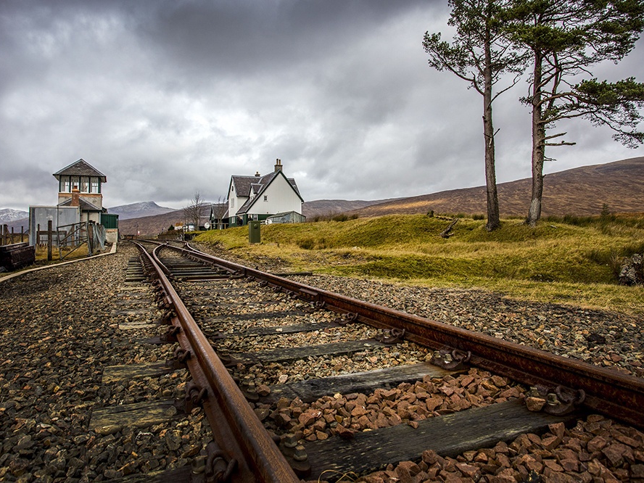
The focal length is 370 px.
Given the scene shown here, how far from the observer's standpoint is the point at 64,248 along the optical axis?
54.6 feet

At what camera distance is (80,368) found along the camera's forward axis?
104 inches

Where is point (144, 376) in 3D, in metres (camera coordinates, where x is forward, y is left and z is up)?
(2.52, 1.22, -0.93)

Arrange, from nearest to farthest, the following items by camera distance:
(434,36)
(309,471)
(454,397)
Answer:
(309,471) → (454,397) → (434,36)

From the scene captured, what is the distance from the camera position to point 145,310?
14.6 ft

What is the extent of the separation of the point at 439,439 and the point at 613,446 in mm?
716

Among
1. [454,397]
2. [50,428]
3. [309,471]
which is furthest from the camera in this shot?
[454,397]

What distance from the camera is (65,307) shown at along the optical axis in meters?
4.64

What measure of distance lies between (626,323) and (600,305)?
41.3 inches

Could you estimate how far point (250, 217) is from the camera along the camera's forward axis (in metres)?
42.1

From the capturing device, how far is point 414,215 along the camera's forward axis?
58.5 ft

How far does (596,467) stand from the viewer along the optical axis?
1569 mm

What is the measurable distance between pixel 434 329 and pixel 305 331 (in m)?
1.22

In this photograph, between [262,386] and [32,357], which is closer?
[262,386]

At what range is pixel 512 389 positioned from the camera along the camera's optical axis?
2.27m

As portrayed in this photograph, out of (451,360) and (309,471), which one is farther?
(451,360)

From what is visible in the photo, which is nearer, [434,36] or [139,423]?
[139,423]

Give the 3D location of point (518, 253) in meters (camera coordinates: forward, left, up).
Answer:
(9.53, -4.85, -0.30)

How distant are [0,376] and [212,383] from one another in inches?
62.4

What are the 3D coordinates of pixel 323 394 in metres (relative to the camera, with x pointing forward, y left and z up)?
(2.22, -0.01, -0.91)

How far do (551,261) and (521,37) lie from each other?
7772mm

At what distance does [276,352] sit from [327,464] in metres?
1.46

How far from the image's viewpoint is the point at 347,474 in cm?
154
